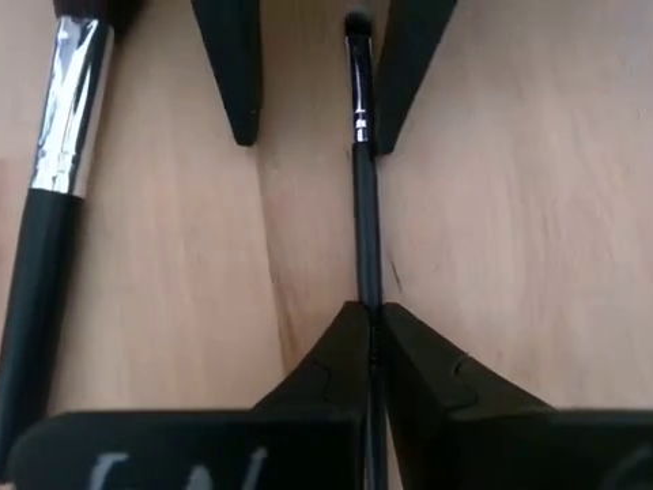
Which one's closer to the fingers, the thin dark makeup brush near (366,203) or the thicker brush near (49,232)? thin dark makeup brush
